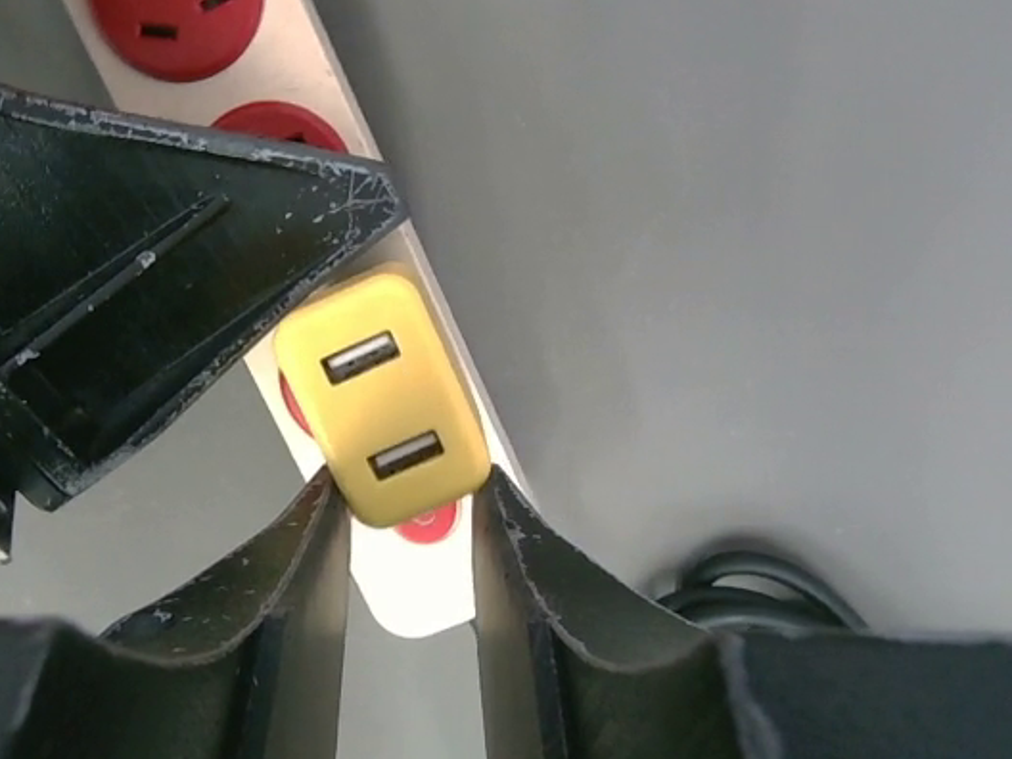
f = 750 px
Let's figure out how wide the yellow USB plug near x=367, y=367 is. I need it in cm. 2.7 cm
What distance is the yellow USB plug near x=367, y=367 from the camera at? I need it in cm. 12.6 cm
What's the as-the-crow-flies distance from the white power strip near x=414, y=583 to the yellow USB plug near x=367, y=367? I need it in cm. 9.3 cm
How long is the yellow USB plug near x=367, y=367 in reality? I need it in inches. 1.6 in
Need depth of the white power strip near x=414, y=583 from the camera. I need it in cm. 20.0 cm
